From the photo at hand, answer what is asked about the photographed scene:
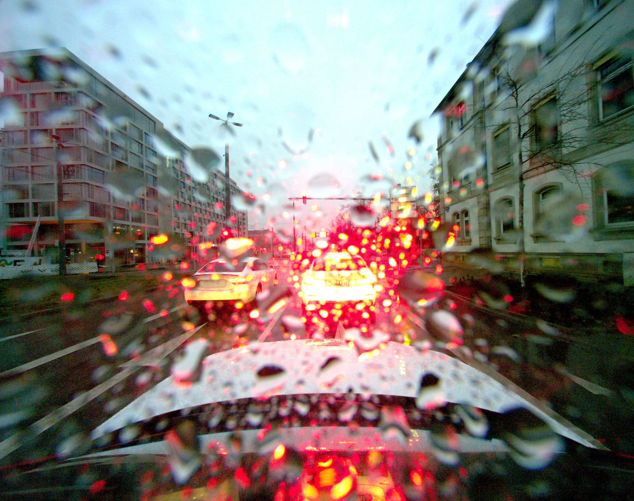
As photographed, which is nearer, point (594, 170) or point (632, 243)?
point (632, 243)

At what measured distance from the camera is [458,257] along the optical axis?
56.1 ft

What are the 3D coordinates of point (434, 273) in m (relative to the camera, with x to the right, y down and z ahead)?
(6.28, 1.34, 13.18)

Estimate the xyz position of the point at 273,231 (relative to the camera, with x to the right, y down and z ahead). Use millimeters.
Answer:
(-10042, -3567, 49335)

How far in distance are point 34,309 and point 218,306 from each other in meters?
5.36

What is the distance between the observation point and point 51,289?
482 inches

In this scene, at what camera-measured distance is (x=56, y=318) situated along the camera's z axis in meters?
6.05

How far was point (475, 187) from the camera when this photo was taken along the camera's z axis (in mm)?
14801

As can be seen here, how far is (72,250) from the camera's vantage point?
3491 centimetres

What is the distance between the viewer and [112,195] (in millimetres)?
45929

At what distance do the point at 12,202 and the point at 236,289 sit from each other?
204ft

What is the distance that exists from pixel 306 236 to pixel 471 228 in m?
56.6

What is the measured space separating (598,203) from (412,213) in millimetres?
9027

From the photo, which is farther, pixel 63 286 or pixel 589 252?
pixel 63 286

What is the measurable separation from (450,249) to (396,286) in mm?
15332

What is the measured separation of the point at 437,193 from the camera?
16.0 meters

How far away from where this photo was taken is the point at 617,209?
291 inches

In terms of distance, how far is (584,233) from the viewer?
8.80m

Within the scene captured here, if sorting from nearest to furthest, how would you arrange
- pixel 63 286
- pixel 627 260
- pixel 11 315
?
pixel 11 315
pixel 627 260
pixel 63 286

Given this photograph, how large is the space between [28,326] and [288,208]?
64.9 metres

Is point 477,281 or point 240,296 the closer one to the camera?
point 240,296

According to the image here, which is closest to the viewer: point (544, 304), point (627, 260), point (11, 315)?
point (544, 304)

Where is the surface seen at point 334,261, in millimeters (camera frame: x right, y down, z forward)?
(300, 286, 5329)
